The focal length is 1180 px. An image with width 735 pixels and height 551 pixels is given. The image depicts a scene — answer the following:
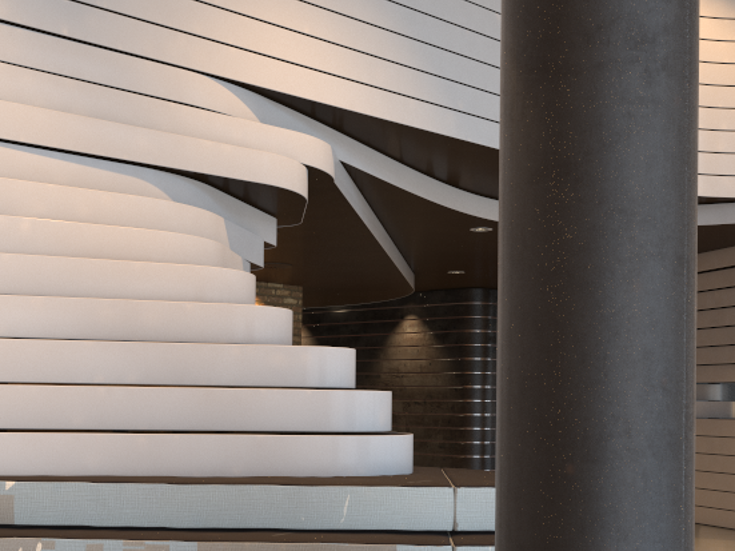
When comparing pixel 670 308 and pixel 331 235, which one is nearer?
pixel 670 308

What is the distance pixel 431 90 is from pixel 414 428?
8.89 m

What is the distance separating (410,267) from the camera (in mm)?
13219

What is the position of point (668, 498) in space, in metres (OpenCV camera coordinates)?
(0.55, 0.41, 2.17)

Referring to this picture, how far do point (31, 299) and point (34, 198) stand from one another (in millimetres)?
664

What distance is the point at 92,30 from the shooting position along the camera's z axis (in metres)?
5.60

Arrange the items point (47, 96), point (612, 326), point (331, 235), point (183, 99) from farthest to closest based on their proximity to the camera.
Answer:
1. point (331, 235)
2. point (183, 99)
3. point (47, 96)
4. point (612, 326)

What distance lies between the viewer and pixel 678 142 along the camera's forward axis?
225 centimetres

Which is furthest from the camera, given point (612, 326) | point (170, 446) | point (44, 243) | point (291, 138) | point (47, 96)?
point (291, 138)

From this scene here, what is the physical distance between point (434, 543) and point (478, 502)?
12.8 inches

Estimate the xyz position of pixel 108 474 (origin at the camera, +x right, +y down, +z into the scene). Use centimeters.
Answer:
(-98, 75, 434)

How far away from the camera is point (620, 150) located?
221 centimetres

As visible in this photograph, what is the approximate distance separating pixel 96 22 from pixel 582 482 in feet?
13.7

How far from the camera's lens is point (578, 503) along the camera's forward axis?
7.05 ft

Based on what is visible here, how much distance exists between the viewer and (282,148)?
6.49 meters

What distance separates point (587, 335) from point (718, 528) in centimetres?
1035

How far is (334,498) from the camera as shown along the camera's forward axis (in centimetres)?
418

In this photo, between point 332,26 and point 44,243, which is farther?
point 332,26

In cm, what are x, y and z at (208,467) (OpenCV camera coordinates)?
(-61, 74, 444)

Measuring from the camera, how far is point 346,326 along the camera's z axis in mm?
16763

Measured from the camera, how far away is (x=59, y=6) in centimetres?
547

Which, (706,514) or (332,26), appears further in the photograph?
(706,514)

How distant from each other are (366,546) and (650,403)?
77.7 inches
